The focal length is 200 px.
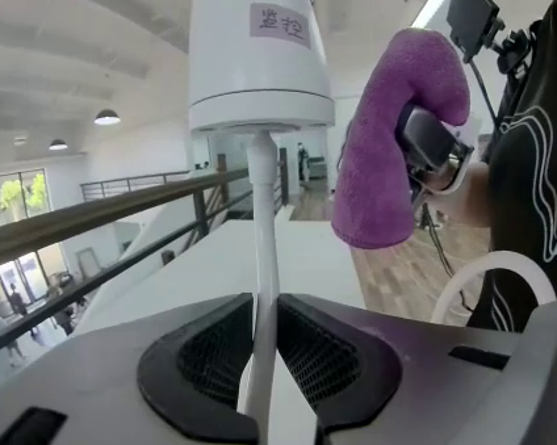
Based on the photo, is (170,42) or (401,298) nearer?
(401,298)

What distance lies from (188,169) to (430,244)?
5.205 m

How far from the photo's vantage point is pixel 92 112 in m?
4.089

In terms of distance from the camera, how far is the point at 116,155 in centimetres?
484.0

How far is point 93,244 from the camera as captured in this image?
541.7cm

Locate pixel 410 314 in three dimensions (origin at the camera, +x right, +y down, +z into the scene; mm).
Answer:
(1133, 807, 1508)

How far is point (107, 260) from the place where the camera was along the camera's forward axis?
571.4cm

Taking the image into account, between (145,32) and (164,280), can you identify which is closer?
(164,280)

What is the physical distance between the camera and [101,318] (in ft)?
1.381

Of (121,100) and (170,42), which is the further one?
(121,100)

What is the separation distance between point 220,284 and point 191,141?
5.091 meters

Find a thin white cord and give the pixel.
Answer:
[262, 244]

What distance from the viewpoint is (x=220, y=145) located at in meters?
5.718

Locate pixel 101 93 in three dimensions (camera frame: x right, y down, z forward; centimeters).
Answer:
(-480.5, -342.1, 351.1)

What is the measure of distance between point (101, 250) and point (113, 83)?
18.232 ft

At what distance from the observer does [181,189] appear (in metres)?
1.005

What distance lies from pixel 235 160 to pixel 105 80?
4.275 m

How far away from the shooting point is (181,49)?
10.078 ft
